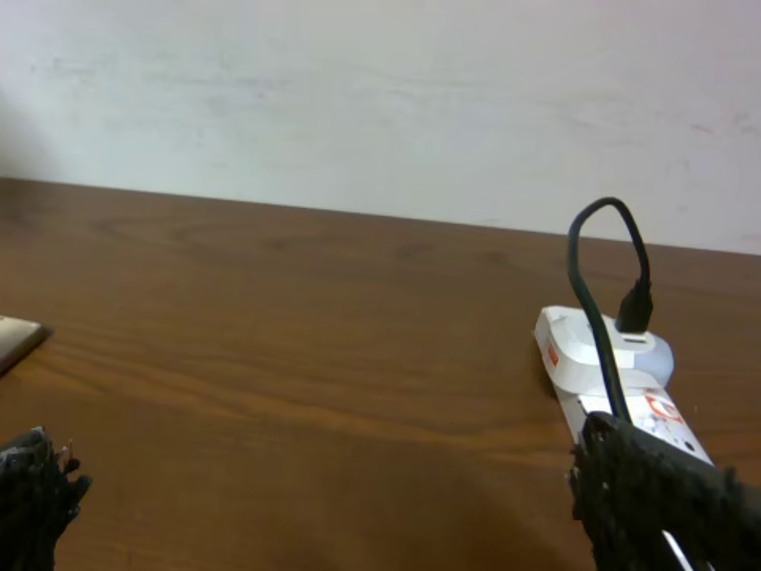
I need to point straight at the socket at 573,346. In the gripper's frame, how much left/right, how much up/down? Right: 0.17 meters and down: 0.10 meters.
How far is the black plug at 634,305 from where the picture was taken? 0.33 meters.
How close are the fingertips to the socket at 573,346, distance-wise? 0.28 meters.
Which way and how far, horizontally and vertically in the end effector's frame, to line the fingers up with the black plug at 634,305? Right: 0.21 meters and down: 0.08 meters.
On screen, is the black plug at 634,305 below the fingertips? No.
